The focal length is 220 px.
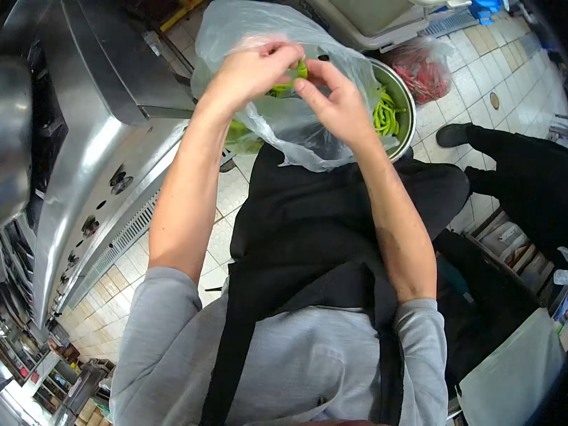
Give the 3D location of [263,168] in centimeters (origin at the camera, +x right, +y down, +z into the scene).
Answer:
(-3.9, -8.8, 42.9)

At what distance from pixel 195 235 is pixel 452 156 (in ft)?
4.195

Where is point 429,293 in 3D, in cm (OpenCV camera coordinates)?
(21.4, 11.5, 25.2)

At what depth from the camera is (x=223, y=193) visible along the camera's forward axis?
3.377 ft

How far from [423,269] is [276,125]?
0.331m

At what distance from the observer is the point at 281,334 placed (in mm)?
190

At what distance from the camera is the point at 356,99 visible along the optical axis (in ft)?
0.809

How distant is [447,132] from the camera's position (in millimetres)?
876

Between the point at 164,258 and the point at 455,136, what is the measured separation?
1.372 metres

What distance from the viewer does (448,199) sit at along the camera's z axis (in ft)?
1.494

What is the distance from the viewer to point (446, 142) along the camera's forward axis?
889 mm

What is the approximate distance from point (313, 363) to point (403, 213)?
21.1 cm

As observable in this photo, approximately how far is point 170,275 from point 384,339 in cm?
28.5

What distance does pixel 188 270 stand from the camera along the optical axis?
260mm

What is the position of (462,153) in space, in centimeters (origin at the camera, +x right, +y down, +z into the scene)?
(104.6, -33.7, 91.6)

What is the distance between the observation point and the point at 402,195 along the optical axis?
26.3 cm

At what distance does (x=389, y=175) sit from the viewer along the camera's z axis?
0.862 feet
